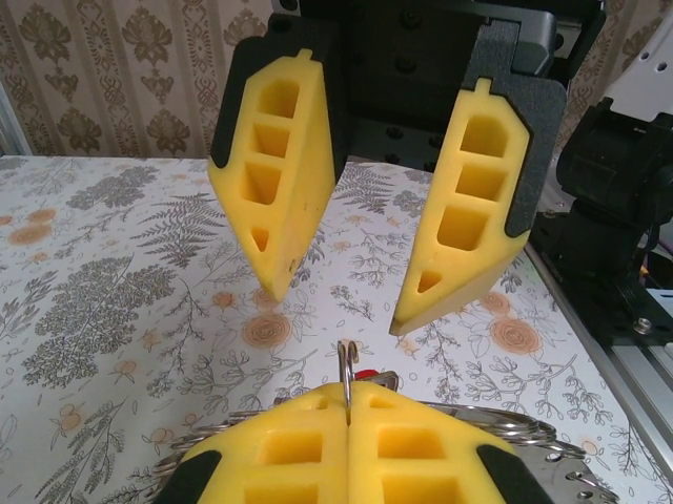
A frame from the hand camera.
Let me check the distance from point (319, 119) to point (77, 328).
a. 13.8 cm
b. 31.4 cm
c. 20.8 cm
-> b.
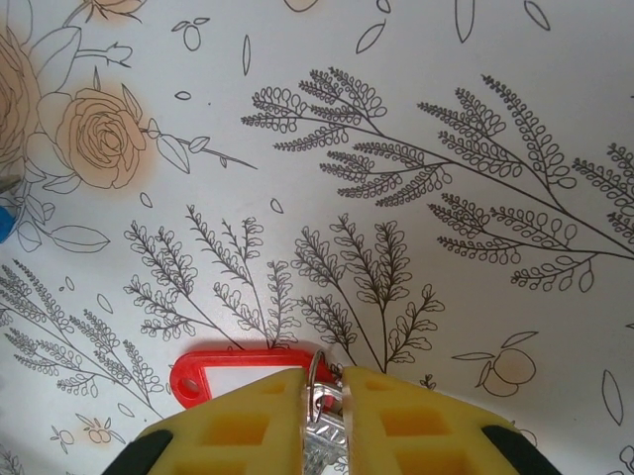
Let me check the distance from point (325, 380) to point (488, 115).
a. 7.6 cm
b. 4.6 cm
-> a.
